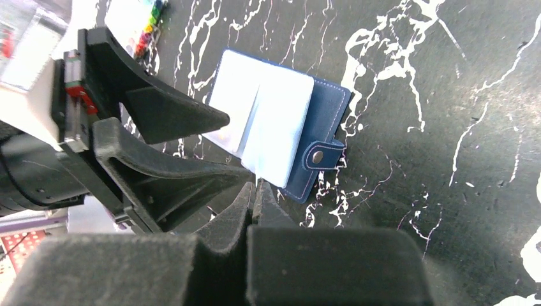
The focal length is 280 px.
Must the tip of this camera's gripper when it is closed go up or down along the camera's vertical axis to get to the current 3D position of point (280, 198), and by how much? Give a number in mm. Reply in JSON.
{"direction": "down", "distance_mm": 22}

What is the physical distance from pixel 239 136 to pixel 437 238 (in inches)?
7.32

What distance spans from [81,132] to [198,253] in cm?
12.7

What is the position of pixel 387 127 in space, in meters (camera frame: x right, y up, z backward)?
(0.084, 0.021, -0.199)

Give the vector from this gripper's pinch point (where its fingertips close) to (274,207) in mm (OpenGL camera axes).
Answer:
(9, -2, 45)

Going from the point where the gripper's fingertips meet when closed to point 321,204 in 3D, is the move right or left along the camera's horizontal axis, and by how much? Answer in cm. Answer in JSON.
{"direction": "right", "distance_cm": 5.1}

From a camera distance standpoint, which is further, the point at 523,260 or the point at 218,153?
the point at 218,153

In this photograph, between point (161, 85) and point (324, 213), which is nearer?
point (161, 85)

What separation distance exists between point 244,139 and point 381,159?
129 mm

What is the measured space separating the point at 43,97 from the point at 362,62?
0.650 feet

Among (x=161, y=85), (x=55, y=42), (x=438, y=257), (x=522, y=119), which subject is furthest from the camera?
(x=161, y=85)

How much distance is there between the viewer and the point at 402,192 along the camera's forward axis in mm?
193

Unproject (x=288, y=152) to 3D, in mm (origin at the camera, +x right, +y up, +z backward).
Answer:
(14, 3, -232)

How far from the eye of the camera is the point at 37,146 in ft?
0.492

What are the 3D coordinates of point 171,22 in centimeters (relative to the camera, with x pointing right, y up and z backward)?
(-13.5, 18.1, -37.2)

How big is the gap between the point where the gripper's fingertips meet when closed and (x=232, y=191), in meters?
0.157

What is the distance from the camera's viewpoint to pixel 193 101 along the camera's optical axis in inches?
9.02

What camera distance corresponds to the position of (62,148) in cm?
13.0

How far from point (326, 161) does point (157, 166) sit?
4.73 inches

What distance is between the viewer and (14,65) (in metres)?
0.100

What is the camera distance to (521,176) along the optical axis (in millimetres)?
154

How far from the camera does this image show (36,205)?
0.164m

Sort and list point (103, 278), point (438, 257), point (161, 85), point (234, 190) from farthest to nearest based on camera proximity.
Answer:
point (234, 190)
point (161, 85)
point (438, 257)
point (103, 278)

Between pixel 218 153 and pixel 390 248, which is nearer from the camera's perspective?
pixel 390 248

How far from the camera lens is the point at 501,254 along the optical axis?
15.9cm

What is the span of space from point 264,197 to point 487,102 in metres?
0.148

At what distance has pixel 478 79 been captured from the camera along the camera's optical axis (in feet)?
0.543
